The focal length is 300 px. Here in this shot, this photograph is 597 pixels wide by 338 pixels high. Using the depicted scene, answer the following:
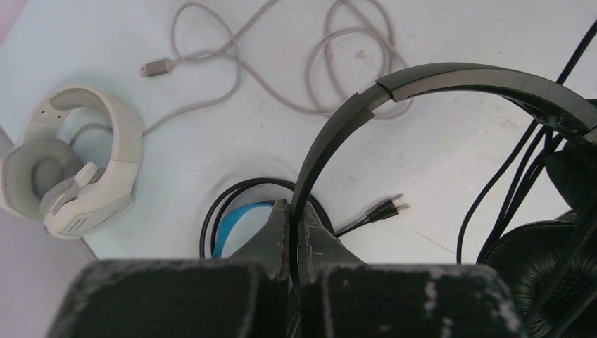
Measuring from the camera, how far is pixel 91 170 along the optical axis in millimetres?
368

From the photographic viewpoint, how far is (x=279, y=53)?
1.211 ft

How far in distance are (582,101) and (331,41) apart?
288 millimetres

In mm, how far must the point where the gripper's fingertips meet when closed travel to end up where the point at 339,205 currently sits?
226

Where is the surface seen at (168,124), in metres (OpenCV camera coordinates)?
(-0.185, -0.063, 0.422)

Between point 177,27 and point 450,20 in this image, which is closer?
point 450,20

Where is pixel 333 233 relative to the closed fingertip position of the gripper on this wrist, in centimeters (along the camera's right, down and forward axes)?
(4.2, 6.0, 21.8)

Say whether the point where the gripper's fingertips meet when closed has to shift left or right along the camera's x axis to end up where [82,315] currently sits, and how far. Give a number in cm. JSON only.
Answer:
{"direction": "left", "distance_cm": 2.0}

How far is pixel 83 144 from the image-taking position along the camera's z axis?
46.7 cm

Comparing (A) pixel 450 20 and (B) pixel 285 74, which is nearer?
(A) pixel 450 20

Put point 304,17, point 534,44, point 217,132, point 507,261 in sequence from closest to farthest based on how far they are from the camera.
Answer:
point 507,261
point 534,44
point 304,17
point 217,132

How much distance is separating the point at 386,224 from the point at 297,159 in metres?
0.132

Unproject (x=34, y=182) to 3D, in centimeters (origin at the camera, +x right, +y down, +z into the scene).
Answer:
(-36.2, 1.8, 40.8)

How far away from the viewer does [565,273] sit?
0.427 ft

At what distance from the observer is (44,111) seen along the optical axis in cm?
42.8

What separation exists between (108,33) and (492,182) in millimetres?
539

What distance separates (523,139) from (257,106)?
29.5 cm

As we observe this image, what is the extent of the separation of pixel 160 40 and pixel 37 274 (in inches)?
16.34

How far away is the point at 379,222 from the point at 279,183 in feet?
0.421

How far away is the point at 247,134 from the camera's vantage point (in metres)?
0.391

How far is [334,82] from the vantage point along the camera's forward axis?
0.353 m

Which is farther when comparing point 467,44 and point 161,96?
point 161,96

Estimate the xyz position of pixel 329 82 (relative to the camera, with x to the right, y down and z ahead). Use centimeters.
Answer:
(3.3, -10.3, 35.6)

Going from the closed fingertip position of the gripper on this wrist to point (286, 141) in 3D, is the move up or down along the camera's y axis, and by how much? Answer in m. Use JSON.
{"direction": "up", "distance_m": 0.053}

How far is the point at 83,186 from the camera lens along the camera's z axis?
37.4cm

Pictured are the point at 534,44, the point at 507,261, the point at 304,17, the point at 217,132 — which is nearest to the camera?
the point at 507,261

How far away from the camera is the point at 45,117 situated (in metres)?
0.434
